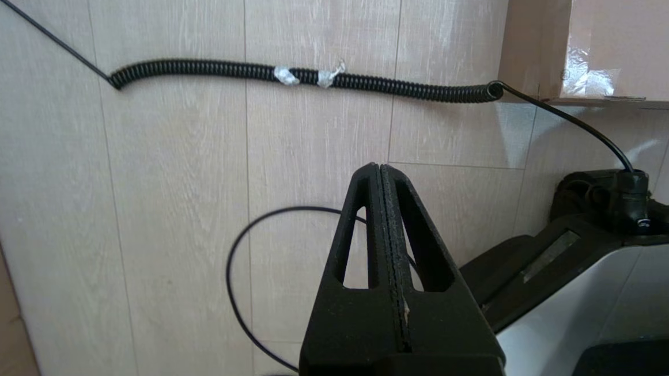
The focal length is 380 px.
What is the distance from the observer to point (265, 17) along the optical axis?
0.421m

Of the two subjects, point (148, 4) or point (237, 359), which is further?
point (237, 359)

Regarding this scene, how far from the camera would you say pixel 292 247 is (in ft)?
1.703

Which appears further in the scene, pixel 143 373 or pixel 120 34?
pixel 143 373

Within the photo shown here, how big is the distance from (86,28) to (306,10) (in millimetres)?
244

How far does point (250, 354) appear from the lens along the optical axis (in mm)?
580

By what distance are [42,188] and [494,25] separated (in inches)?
23.23

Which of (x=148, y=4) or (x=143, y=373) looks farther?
(x=143, y=373)

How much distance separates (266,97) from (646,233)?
409 millimetres

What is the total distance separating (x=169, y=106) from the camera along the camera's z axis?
452 millimetres

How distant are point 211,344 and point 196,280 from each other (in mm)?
114

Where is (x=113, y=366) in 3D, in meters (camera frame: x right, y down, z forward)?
(-0.343, 0.277, 0.580)

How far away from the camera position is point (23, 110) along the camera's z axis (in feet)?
1.467

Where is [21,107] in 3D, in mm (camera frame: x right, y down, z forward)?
(-367, -94, 446)

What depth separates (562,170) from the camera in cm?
48.9

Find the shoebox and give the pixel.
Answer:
[611, 39]

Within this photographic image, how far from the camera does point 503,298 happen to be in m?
0.359

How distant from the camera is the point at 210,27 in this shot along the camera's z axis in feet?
1.389
